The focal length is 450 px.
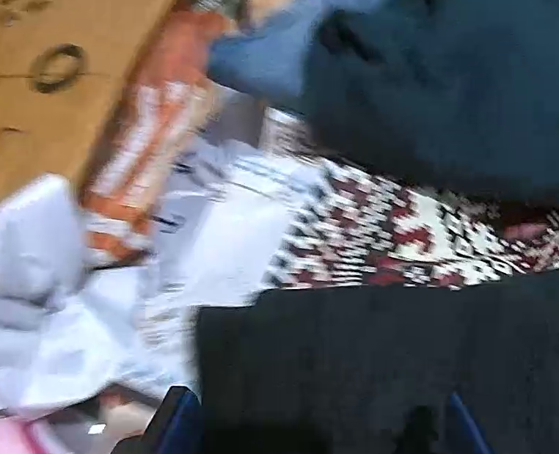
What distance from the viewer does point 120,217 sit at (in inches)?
11.60

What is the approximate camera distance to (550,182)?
20.7 cm

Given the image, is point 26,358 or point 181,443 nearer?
point 181,443

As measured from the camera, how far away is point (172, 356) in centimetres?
16.9

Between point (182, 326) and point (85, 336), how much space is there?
96 millimetres

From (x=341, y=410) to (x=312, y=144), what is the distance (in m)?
0.142

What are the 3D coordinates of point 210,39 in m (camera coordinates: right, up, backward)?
(-0.065, 0.169, -0.381)

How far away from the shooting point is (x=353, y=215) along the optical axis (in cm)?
22.0

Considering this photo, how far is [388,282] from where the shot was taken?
208 millimetres

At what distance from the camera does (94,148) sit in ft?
0.897

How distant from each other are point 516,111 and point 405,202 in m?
0.084

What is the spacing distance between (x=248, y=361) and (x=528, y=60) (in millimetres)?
247

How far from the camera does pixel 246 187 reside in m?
0.222

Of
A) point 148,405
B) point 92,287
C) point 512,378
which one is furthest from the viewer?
point 92,287

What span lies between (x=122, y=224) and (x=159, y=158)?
5.4 centimetres

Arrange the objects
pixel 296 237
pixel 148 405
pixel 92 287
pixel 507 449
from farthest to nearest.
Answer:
pixel 92 287, pixel 296 237, pixel 148 405, pixel 507 449

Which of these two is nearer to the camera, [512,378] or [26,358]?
[512,378]

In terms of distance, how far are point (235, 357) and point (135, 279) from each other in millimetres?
157

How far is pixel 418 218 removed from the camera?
0.736ft

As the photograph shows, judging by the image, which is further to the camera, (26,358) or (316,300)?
(26,358)

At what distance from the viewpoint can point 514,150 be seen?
21.1 cm

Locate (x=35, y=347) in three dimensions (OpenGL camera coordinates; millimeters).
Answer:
(-135, -61, -215)

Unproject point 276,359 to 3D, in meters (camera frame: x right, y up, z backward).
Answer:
(-0.001, -0.044, -0.144)
